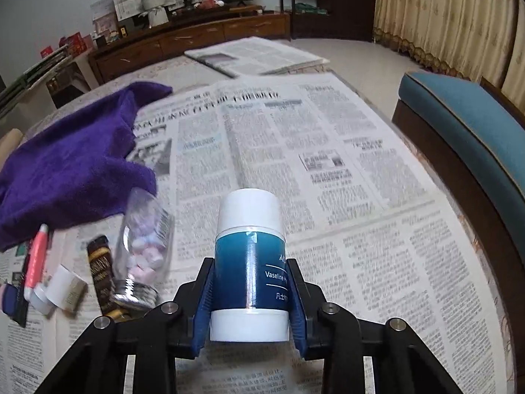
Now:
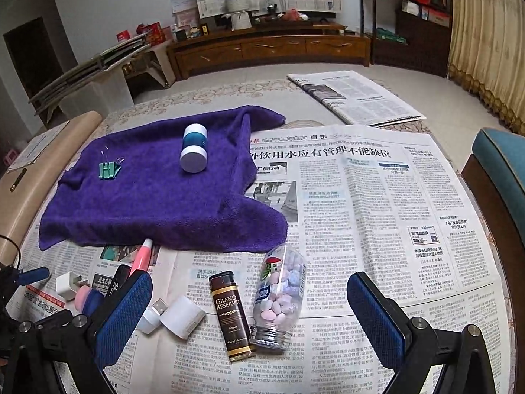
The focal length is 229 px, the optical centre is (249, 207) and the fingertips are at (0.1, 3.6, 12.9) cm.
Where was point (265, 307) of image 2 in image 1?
[131, 264]
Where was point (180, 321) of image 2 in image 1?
[57, 291]
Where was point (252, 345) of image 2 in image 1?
[118, 306]
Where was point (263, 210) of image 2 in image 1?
[126, 166]
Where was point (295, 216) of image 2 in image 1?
[167, 169]
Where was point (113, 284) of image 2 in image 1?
[22, 276]
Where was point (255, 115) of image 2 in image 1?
[139, 90]
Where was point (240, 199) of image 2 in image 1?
[104, 160]
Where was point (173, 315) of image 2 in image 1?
[52, 286]
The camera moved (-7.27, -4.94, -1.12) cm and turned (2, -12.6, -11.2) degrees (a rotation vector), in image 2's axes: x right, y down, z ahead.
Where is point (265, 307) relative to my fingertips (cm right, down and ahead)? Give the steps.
Match in image 1: (131, 264)
Lens distortion: too large to triangulate
Depth ≈ 15.6 cm
Right of the camera ≈ 1.1 cm
Down from the camera ≈ 7.4 cm
From the fingertips = (right, down, depth) - fingertips = (1.1, 7.4, 15.6) - (0.1, 3.6, 12.9) = (1.0, 3.8, 2.7) cm
Between the fingers? no
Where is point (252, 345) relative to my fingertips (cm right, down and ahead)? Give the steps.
Match in image 1: (118, 306)
Lens distortion: too large to triangulate
Depth ≈ 15.7 cm
Right of the camera ≈ 0.2 cm
Down from the camera ≈ 10.9 cm
From the fingertips = (right, down, depth) - fingertips = (0.2, 10.9, 15.7) - (0.1, 3.6, 12.9) = (0.1, 7.3, 2.8) cm
Between the fingers? no
